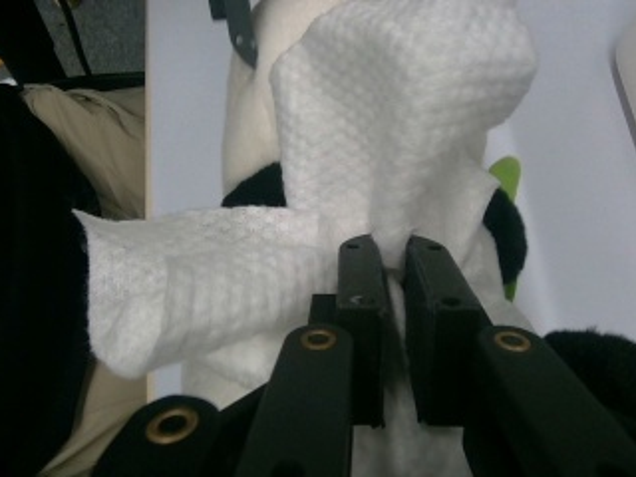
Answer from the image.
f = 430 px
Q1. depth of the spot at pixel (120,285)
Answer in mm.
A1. 97 mm.

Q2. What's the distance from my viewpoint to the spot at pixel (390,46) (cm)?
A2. 8.9 cm.

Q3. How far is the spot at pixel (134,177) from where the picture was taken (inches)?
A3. 15.1 in.

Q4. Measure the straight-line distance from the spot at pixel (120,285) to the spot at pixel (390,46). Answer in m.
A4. 0.077 m.

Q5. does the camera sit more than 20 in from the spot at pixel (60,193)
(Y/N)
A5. N.

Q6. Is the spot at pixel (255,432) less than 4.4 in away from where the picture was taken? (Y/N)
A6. Y.

